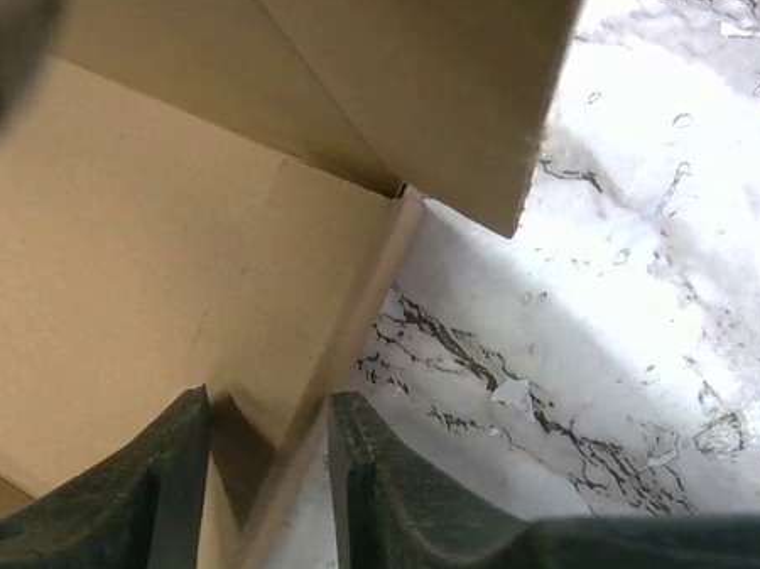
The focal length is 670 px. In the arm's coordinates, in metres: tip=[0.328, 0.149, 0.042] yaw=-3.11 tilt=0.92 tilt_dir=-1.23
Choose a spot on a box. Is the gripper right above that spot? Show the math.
Box: at (191, 215)
Spot straight below the gripper: (269, 400)
Error right in the image: about -0.034 m
Error up in the image: about 0.046 m
Image right, in the arm's axes = (cos(yaw), sin(yaw)) = (cos(-3.11), sin(-3.11)) = (-1.000, -0.032)
Image up, in the arm's axes = (-sin(yaw), cos(yaw)) = (0.032, -1.000)
Move = error right * image right + error up * image up = -0.034 * (-1.000, -0.032) + 0.046 * (0.032, -1.000) = (0.035, -0.045) m
New position = tip + move = (0.328, 0.149) + (0.035, -0.045) = (0.363, 0.104) m
Length of the move = sqrt(0.035^2 + (-0.045)^2) = 0.057 m
Lined up (within 0.02 m)? 0.057 >= 0.02, so no
